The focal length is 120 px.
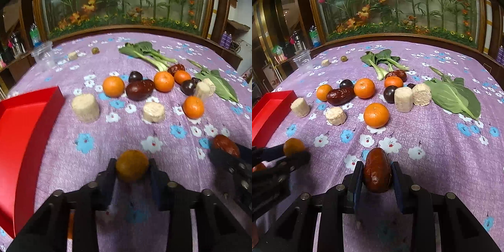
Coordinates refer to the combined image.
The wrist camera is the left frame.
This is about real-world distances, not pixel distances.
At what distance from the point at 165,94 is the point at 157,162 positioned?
0.122 m

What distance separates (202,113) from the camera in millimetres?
153

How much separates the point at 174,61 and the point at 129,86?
0.184 m

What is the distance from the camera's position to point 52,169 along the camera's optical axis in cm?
12.2

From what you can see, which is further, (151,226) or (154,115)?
(154,115)

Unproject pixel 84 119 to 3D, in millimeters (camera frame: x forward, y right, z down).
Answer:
(156, -56, -9)

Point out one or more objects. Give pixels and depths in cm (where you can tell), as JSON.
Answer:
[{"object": "small orange", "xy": [132, 165], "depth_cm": 9.9}, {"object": "red tray", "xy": [26, 124]}]

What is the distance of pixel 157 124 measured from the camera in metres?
0.157

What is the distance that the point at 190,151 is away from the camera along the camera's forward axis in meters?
0.131

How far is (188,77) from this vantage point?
0.632ft

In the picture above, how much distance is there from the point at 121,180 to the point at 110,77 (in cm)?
14.8

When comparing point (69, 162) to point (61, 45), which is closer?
point (69, 162)

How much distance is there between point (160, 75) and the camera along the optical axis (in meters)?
0.179

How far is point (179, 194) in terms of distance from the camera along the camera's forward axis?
0.062 m

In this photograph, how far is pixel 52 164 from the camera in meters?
0.126

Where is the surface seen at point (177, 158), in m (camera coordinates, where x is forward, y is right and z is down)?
(0.127, 0.061, 0.039)

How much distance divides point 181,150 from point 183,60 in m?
0.307

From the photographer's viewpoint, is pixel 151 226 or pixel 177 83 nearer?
pixel 151 226
